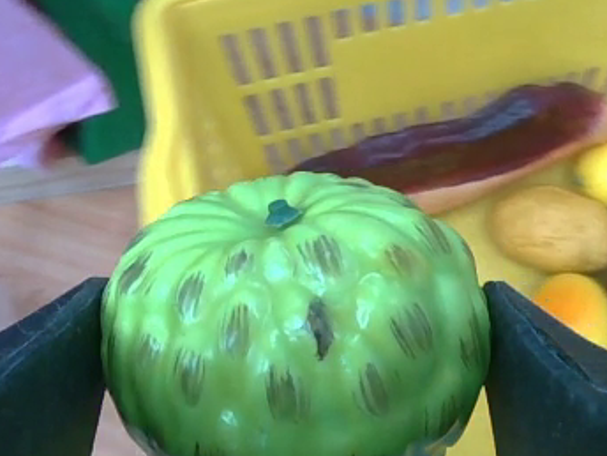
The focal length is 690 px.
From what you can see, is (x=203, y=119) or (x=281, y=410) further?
(x=203, y=119)

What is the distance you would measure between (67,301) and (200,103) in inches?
9.78

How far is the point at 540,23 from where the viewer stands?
1.347 ft

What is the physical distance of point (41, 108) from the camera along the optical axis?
0.361 metres

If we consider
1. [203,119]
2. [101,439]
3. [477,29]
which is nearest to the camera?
[203,119]

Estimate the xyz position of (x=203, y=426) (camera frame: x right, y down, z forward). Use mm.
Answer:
(-16, 31, 109)

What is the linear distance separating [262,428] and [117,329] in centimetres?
3.5

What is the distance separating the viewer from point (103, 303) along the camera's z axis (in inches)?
5.30

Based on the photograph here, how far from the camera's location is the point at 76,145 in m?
0.498

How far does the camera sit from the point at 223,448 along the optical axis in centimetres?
10.9

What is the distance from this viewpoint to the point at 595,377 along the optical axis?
91mm

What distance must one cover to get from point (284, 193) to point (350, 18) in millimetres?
261

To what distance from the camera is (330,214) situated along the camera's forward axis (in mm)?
128

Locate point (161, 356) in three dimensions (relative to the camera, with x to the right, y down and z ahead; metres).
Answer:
(-0.023, 0.021, 0.115)

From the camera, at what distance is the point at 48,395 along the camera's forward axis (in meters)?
0.114

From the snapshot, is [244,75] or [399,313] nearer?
[399,313]

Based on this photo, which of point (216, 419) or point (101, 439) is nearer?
point (216, 419)

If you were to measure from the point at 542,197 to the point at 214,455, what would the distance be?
411 millimetres

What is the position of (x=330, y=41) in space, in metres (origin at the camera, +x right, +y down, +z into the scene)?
(0.016, -0.106, 0.387)

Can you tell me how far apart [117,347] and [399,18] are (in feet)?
1.015

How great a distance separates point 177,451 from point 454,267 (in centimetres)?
5.8

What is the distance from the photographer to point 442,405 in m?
0.116

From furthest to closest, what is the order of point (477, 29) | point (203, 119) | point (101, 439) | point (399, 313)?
point (101, 439) > point (477, 29) > point (203, 119) > point (399, 313)
